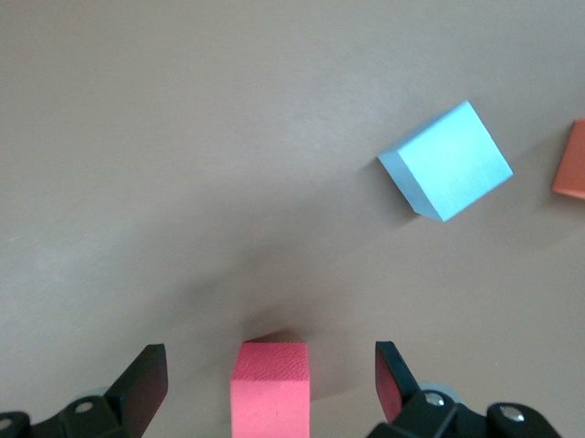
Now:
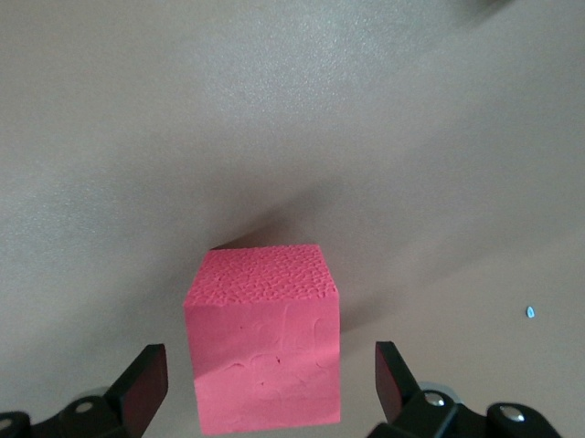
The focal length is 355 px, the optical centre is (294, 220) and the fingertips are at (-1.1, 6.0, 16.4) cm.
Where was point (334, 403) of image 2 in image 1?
out of view
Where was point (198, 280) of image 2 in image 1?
[237, 364]
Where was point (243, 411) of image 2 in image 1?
out of view
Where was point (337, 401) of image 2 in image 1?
out of view
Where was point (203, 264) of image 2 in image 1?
[239, 352]
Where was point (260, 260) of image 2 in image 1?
[271, 353]
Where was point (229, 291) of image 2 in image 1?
[254, 373]
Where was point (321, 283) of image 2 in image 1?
[302, 371]
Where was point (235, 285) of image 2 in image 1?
[257, 369]
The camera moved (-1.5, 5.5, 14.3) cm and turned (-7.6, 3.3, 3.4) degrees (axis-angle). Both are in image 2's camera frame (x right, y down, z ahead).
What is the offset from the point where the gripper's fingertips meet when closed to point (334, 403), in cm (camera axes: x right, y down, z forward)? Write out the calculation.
Match in image 1: out of view, so can't triangulate
Estimated depth: about 15.0 cm
Right of the camera = (x - centre x) * depth / focal length = (334 - 294) * 15.0 / 355 = 1.7 cm
Down from the camera = (y - centre y) * depth / focal length = (403 - 220) * 15.0 / 355 = 7.7 cm
Offset = (right, down, depth) - fingertips = (1.7, 7.7, 15.0) - (-1.1, 6.0, 16.4) = (2.8, 1.7, -1.4) cm
If I closed now, would that point be between the fingertips? maybe
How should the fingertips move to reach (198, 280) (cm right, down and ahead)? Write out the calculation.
Match in image 1: (237, 364)
Lens distortion: small
Corrected for the turn = (237, 364) rotated by (7.6, -3.3, -3.4) degrees = (226, 316)
Parallax in y = 316 - 280 = 36 px
Pixels from centre = 316 - 220 = 96 px
Depth = (focal length * move down - pixels from centre * move ahead) / parallax = (355 * 5.5 - 96 * 14.3) / 36 = (1952.5 - 1372.8) / 36 = 579.7 / 36 = 16.1 cm
Right of the camera = (x - centre x) * depth / focal length = (198 - 294) * 16.1 / 355 = -4.4 cm
Down from the camera = (y - centre y) * depth / focal length = (280 - 220) * 16.1 / 355 = 2.7 cm
Offset = (right, down, depth) - fingertips = (-4.4, 2.7, 16.1) - (-1.1, 6.0, 16.4) = (-3.3, -3.3, -0.3) cm
If I closed now, would that point be between the fingertips? no
